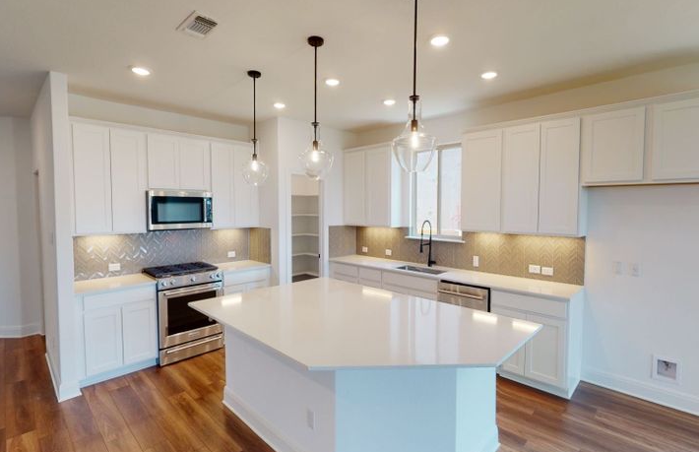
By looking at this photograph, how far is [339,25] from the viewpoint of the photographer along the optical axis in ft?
7.45

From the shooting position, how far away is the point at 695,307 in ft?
9.35

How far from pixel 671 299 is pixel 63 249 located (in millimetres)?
5118

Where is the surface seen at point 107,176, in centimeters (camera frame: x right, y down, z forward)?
(-238, -49, 374)

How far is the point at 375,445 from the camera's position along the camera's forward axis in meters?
2.10

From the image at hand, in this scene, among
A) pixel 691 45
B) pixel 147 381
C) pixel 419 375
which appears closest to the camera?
pixel 419 375

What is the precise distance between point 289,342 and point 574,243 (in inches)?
115

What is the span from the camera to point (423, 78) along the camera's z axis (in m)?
3.17

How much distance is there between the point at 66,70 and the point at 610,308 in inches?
200

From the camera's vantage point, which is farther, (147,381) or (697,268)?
(147,381)

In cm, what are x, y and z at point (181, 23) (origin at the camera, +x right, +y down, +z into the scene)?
(-101, -123, 228)

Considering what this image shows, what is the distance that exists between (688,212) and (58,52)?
491 cm

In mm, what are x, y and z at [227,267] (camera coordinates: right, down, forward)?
(-1495, 511, 4629)

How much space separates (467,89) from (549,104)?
87cm

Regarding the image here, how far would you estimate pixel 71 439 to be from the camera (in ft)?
8.86

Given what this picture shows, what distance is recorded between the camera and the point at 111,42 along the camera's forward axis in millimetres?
2569

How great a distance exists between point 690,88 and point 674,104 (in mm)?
294

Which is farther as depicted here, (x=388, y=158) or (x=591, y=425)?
(x=388, y=158)

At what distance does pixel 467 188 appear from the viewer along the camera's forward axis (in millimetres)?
3907

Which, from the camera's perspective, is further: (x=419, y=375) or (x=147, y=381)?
(x=147, y=381)

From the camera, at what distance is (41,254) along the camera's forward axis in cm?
444

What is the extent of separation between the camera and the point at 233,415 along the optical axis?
2.98 meters

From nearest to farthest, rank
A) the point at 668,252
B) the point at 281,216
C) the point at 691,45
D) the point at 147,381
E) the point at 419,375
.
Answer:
the point at 419,375 < the point at 691,45 < the point at 668,252 < the point at 147,381 < the point at 281,216
